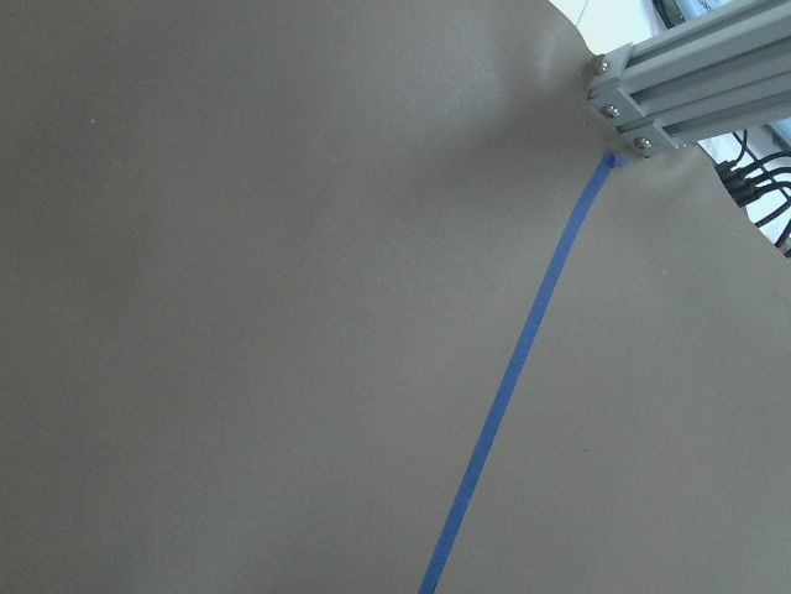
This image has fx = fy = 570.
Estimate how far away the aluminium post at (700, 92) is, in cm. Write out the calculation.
True span ≈ 6.6 cm
Endpoints: (683, 24), (711, 136)
Span in pixels = √((711 − 683)² + (136 − 24)²) = 115 px
Distance = focal length × true span ÷ span in pixels = 570 × 6.6 ÷ 115 = 32.7 cm
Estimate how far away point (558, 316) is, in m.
0.343
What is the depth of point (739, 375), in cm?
43.0
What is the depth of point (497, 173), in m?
0.322
